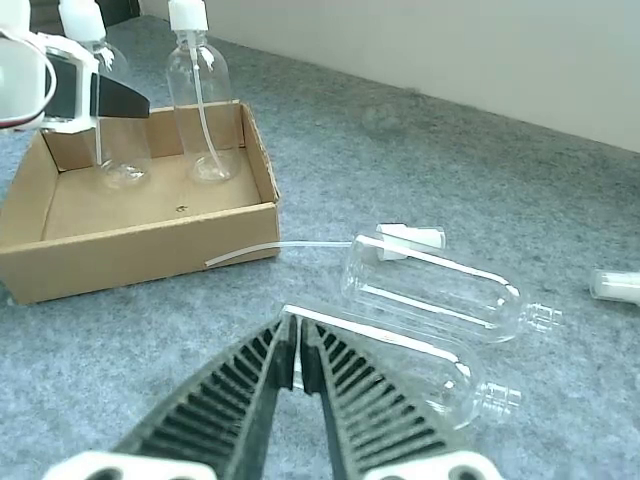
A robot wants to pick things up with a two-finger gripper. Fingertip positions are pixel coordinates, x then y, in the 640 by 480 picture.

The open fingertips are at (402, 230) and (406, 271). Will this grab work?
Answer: Yes

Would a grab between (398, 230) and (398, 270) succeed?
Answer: Yes

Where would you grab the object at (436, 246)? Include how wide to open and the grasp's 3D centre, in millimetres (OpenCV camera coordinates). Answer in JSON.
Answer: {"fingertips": [[354, 236], [463, 260]], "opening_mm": 70, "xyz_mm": [48, 5, 287]}

